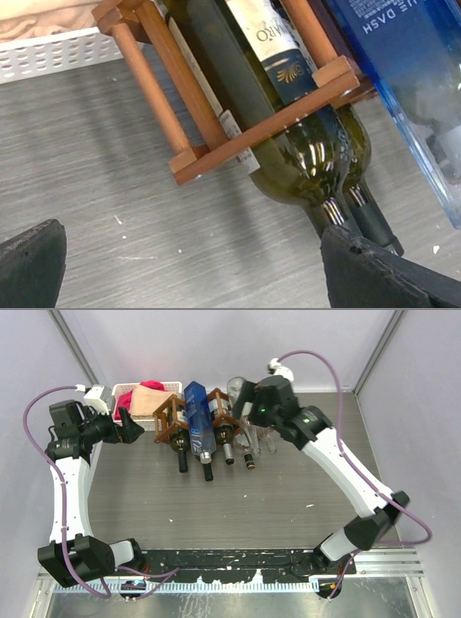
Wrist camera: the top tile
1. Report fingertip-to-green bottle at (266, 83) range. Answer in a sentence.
Right now, the green bottle at (266, 83) is 0.159 metres from the gripper tips.
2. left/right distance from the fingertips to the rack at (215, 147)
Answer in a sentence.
The horizontal offset in the image from the tool tip to the rack at (215, 147) is 0.014 metres to the right.
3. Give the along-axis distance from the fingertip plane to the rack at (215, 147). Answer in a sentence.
For the fingertips to be even with the rack at (215, 147), the arm must advance 0.115 metres.
